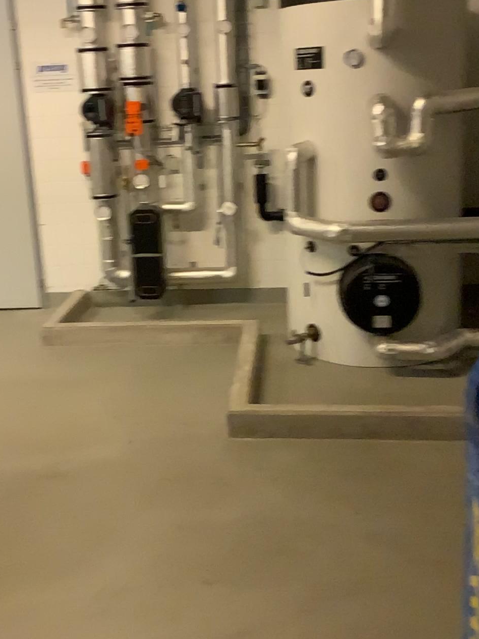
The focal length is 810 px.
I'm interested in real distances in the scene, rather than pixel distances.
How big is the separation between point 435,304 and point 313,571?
6.70 feet

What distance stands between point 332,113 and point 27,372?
7.15 feet

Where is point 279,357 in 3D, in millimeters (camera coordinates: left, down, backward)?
(-218, 207, -4514)

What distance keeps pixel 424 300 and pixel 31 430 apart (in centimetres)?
213

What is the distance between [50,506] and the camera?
318cm

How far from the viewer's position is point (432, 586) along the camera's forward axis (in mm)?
2659

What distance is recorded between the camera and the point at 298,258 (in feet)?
14.9

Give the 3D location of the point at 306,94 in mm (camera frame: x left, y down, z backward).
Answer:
(-345, -1157, -4125)

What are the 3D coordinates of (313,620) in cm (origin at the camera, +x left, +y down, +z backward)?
(-22, 89, -253)

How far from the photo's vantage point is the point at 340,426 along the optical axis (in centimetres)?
364

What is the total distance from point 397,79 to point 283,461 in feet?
6.46

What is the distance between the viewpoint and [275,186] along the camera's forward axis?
435cm

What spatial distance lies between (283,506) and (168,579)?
1.90ft

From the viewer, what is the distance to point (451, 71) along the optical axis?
4048 millimetres

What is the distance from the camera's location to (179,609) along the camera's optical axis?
2597mm

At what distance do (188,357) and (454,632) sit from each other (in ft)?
8.24

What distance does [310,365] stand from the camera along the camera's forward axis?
443 cm

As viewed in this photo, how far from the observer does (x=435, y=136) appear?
3927mm
